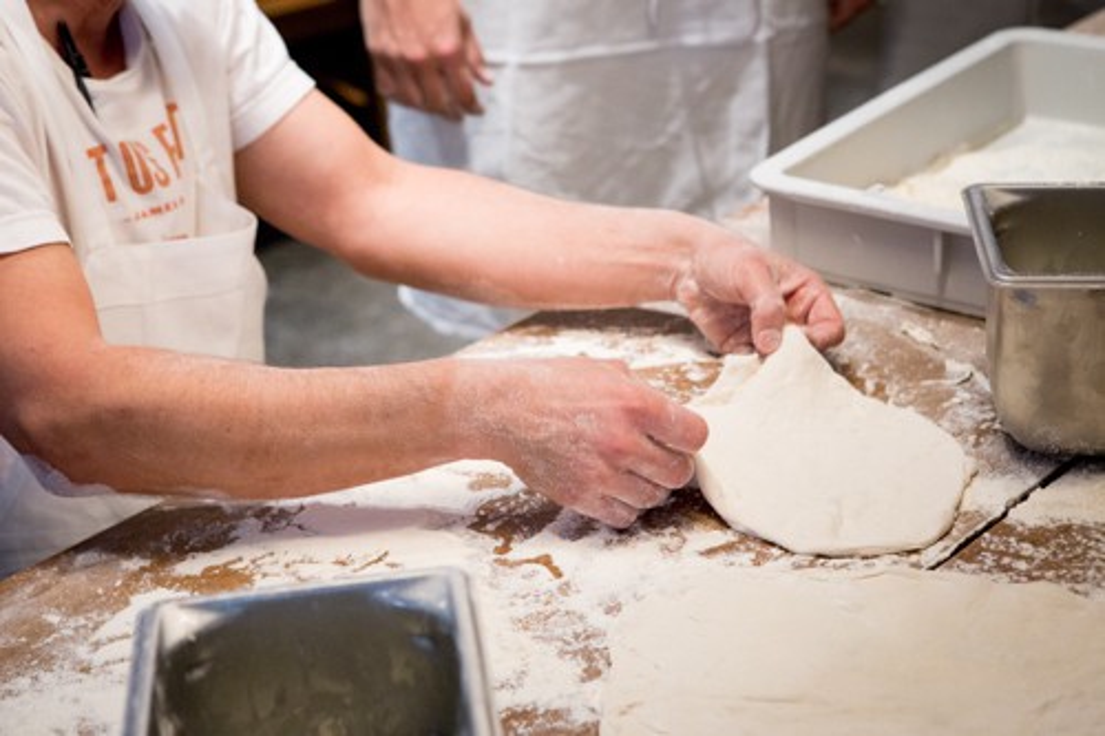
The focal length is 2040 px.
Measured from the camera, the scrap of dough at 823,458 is 1021 mm away.
